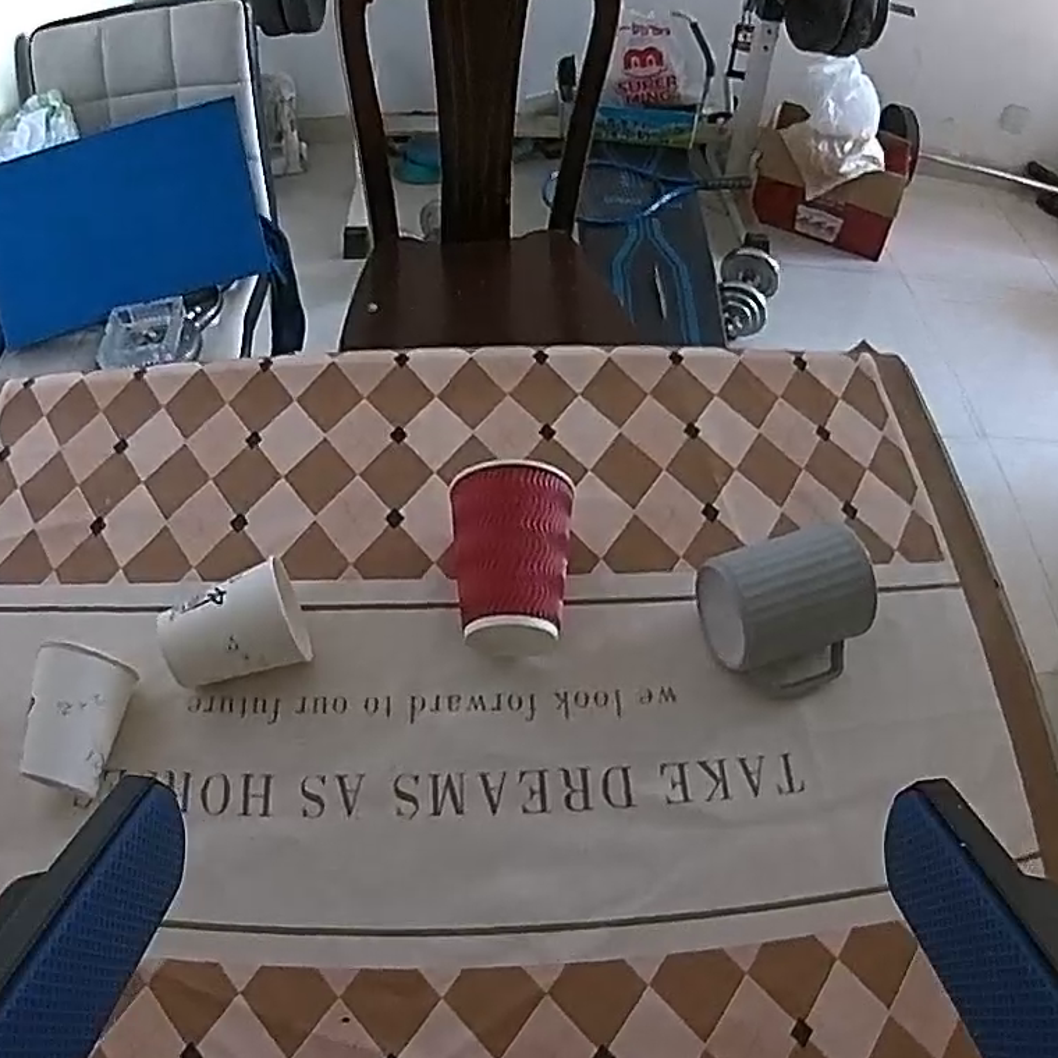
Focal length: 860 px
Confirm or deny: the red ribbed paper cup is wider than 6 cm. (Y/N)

Y

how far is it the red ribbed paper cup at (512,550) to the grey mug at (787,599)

18.2 cm

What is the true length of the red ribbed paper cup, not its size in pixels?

12.9 cm

